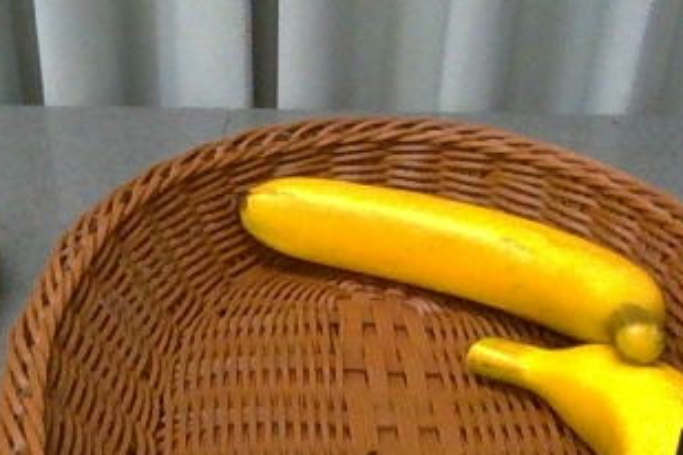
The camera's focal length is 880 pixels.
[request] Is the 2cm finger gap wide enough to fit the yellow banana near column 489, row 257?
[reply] No
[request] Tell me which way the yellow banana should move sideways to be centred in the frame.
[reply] Left
